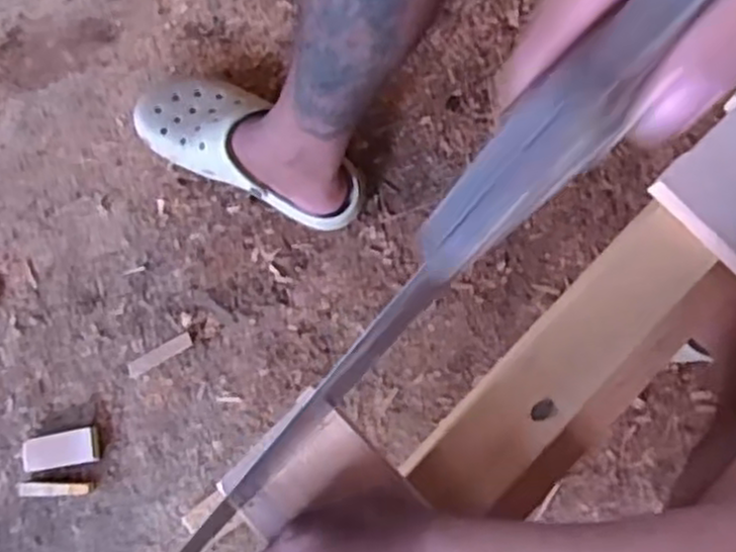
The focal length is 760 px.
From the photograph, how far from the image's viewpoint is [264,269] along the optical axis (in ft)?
2.910

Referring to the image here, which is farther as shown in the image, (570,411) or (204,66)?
(204,66)

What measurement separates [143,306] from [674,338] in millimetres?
610

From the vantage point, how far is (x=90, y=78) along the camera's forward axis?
932 millimetres

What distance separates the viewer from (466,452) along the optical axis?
44.4cm

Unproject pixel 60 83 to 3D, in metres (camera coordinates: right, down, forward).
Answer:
(-0.374, -0.234, 0.929)

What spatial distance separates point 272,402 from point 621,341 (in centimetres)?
49.5

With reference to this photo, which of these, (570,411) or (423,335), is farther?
(423,335)

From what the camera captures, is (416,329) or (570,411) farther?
(416,329)

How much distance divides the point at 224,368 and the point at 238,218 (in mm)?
173

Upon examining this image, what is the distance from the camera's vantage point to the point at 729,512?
0.918 ft

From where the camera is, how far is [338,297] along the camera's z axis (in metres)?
0.879

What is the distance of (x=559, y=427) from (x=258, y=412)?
0.477 metres

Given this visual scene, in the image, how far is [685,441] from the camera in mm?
830

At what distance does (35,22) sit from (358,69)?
54.0 centimetres

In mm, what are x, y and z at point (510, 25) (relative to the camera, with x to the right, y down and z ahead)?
(175, -308, 922)

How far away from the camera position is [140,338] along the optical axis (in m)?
0.878

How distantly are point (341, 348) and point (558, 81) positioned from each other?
65.3 cm

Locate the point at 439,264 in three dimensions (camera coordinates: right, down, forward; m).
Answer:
(0.025, -0.004, 0.270)

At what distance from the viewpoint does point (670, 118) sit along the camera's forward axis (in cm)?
26.0

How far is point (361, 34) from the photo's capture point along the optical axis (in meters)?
0.599
